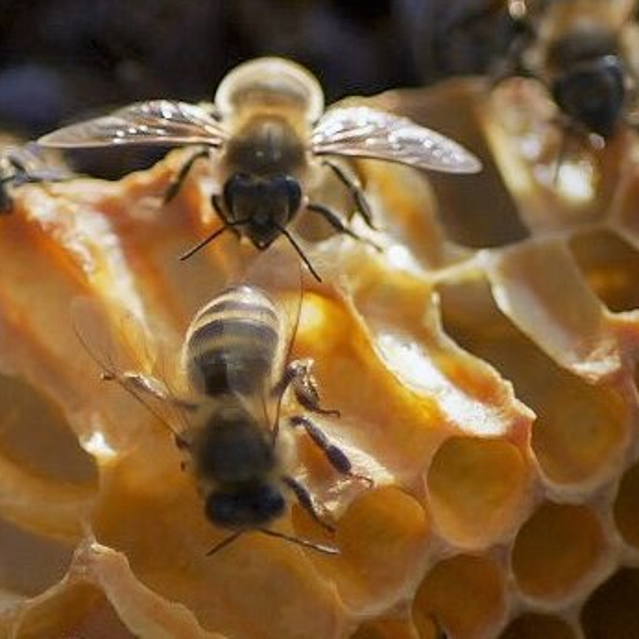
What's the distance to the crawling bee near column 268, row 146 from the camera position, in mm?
134 mm
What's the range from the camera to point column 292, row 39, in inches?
6.6 in
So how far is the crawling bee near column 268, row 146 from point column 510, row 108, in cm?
1.8 cm
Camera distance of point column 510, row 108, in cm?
14.6 cm
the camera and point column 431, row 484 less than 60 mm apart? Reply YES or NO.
NO
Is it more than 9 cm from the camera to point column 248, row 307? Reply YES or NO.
YES
